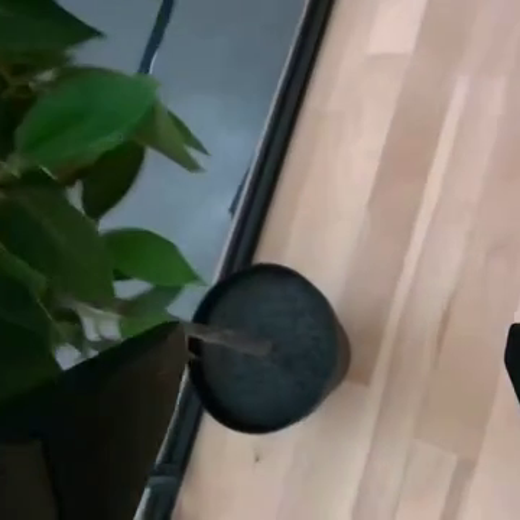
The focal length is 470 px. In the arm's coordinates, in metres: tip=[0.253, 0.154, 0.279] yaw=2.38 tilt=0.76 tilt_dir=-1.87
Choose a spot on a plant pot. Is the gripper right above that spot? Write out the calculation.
Plant pot: at (265, 347)
Going straight down, the gripper lands at: (448, 395)
Gap right in the image ≈ -0.116 m
Gap up in the image ≈ 0.033 m
Image right, in the arm's axes = (cos(yaw), sin(yaw)) = (cos(2.38), sin(2.38)) = (-0.724, 0.690)
Image up, in the arm's axes = (-sin(yaw), cos(yaw)) = (-0.690, -0.724)
Move = gap right · image right + gap up · image up = -0.116 · (-0.724, 0.690) + 0.033 · (-0.690, -0.724) = (0.061, -0.104) m
New position = tip + move = (0.253, 0.154) + (0.061, -0.104) = (0.314, 0.050) m
Length of the move = √(0.061² + (-0.104)²) = 0.121 m
Lined up (within 0.02 m)? 0.121 ≥ 0.02, so no
